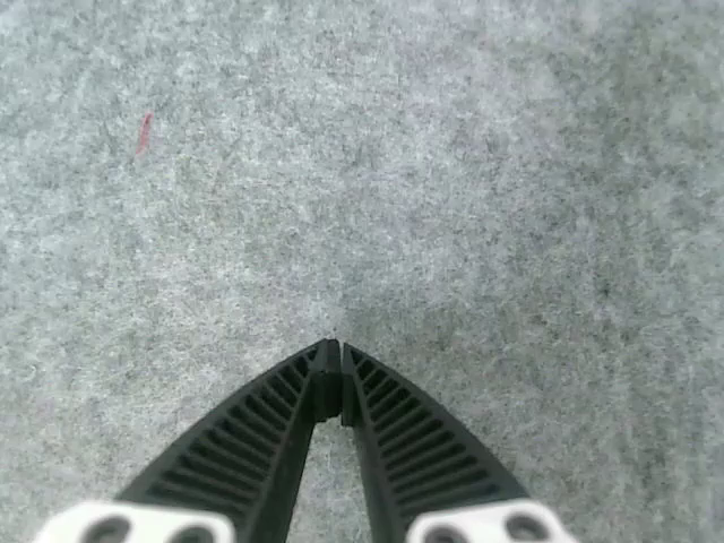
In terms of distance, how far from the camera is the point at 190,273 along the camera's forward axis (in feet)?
0.47

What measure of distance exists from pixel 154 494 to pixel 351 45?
12.6cm

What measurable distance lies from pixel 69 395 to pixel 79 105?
0.08 meters

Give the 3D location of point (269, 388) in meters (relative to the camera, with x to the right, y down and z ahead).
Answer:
(-0.021, 0.024, 0.105)

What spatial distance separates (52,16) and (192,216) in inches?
3.05

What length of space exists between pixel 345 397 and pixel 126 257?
7.8 cm

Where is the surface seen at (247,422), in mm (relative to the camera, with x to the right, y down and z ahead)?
(-24, 29, 98)

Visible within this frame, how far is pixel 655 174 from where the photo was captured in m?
0.14

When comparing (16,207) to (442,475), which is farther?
(16,207)

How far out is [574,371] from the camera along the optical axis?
0.14 metres

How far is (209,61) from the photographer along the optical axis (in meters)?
0.15

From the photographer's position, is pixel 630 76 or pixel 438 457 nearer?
pixel 438 457

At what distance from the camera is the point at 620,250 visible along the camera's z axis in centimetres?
13.9

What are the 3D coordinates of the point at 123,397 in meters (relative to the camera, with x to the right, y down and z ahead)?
(-0.069, 0.035, 0.141)

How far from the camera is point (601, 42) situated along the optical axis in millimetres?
146

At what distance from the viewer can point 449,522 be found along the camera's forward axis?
72 millimetres

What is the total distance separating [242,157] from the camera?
0.482 ft

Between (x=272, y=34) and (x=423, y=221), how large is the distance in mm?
71

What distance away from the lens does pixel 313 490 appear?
13.4 cm

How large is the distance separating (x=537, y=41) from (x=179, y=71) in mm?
105

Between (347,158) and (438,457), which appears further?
(347,158)
